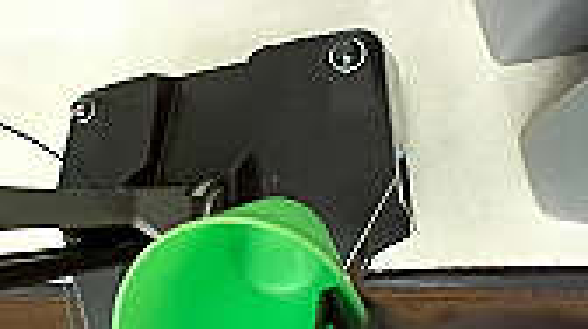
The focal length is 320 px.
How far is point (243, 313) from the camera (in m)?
0.172
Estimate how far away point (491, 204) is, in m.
0.651
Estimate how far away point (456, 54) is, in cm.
71.1
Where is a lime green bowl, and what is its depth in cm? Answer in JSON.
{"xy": [232, 274], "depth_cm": 17.8}
